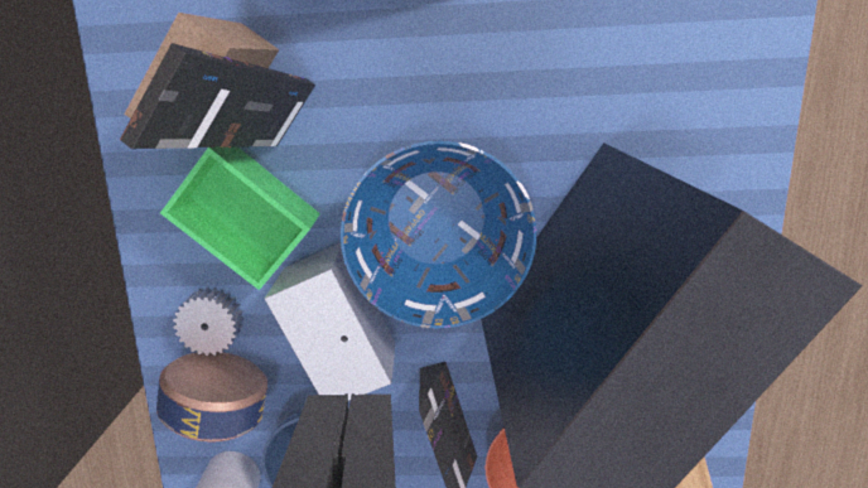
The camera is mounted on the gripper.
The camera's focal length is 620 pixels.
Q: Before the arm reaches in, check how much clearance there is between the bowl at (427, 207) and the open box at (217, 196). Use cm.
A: 3
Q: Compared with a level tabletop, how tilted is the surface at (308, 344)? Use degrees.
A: 0
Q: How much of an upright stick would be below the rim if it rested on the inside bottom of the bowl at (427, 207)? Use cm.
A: 5
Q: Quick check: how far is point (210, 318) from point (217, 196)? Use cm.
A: 10
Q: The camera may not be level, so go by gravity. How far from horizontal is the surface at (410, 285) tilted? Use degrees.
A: 59
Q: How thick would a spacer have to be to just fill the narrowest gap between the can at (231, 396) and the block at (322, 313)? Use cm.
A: 5
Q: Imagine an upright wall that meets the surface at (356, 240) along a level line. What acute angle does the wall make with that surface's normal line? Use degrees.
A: 65
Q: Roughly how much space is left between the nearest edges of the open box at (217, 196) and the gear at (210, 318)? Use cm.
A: 4
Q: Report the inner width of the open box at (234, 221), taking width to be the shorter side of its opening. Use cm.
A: 6
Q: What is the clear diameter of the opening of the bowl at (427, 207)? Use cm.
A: 13
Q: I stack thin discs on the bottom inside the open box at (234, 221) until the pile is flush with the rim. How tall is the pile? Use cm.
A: 4
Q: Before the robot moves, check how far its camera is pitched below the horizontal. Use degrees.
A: 73
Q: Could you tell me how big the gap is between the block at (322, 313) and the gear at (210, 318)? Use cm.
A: 5
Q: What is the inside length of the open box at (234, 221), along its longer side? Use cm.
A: 8
